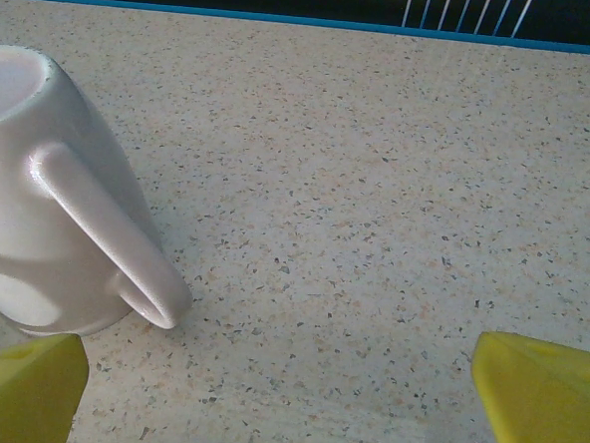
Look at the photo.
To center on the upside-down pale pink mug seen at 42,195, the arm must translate left.
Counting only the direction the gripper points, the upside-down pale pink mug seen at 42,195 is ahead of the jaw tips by 42 millimetres.
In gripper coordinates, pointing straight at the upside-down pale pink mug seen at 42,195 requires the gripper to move up.
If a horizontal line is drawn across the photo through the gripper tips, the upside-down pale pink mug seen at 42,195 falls above it.
